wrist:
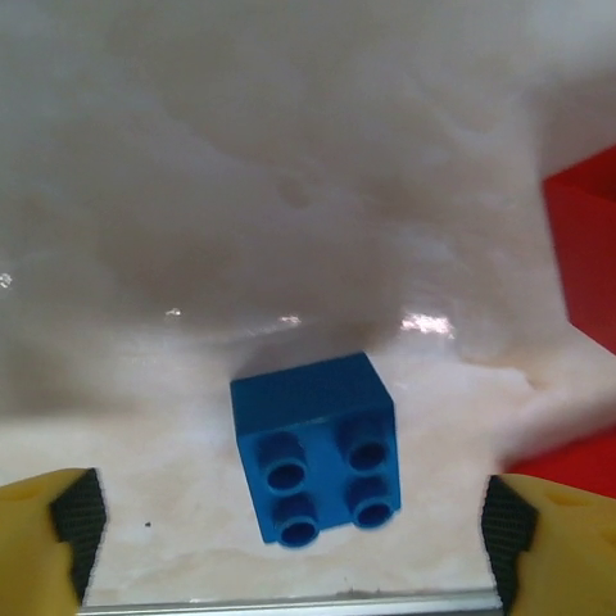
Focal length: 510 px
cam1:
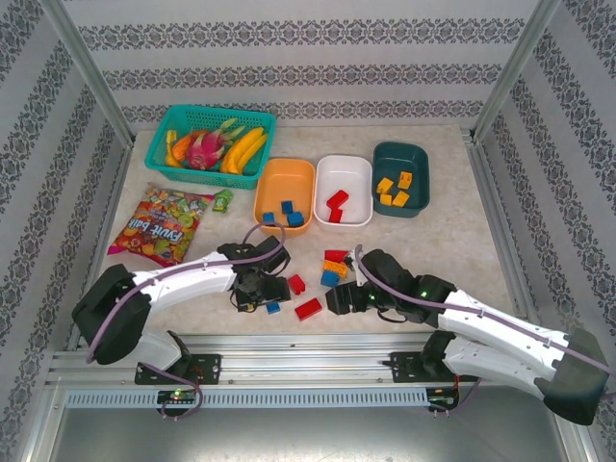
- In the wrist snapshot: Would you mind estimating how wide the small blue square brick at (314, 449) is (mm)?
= 31
